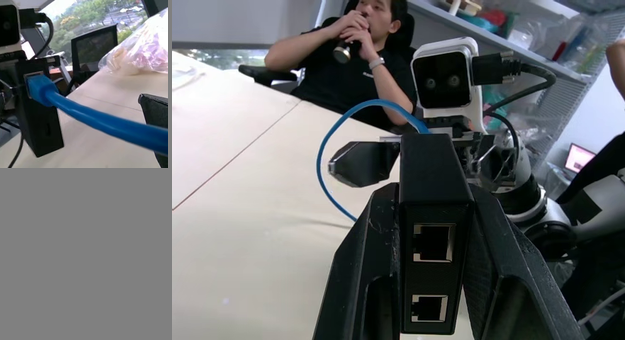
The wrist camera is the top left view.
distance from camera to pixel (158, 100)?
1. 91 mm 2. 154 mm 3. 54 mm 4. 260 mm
1
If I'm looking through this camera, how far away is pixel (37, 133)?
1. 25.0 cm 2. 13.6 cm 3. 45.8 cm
2
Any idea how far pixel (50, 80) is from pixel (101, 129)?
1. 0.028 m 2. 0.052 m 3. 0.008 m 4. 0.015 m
2
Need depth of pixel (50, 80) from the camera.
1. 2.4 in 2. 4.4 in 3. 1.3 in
2
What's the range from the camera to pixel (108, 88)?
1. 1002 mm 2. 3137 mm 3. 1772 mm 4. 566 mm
4
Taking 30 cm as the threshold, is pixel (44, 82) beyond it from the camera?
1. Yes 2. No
2
